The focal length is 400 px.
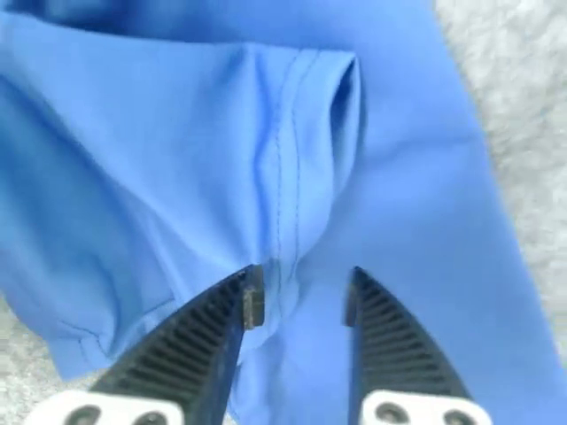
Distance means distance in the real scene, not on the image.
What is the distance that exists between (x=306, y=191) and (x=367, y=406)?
71mm

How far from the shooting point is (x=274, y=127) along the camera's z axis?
126 mm

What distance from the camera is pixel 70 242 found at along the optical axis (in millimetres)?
136

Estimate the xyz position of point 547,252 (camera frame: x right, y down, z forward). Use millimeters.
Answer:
(105, 16, 164)

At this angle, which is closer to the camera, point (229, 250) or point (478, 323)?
point (229, 250)

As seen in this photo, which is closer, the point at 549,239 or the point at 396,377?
the point at 396,377

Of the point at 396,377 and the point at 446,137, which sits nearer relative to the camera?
the point at 396,377

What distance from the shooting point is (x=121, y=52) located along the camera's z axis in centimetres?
11.4

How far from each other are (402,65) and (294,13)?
0.037 m

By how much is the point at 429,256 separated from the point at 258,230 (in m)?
0.070

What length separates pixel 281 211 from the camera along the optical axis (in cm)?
13.3

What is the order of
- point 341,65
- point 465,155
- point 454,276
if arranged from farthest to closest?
point 454,276
point 465,155
point 341,65

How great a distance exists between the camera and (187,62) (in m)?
0.118

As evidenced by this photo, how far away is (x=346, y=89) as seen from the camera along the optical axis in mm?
126

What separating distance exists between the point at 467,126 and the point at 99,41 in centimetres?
11.9

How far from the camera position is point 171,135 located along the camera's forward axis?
12.3 centimetres

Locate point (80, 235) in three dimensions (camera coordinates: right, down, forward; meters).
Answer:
(-0.073, 0.008, 0.138)

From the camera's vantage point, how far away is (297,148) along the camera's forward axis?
126 millimetres

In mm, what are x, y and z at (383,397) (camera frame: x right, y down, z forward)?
(17, 35, 76)

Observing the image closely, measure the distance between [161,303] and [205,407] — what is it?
80 mm

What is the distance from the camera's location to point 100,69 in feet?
0.377

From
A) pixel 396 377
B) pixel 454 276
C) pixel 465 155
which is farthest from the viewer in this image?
pixel 454 276

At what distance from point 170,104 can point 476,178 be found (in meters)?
0.110
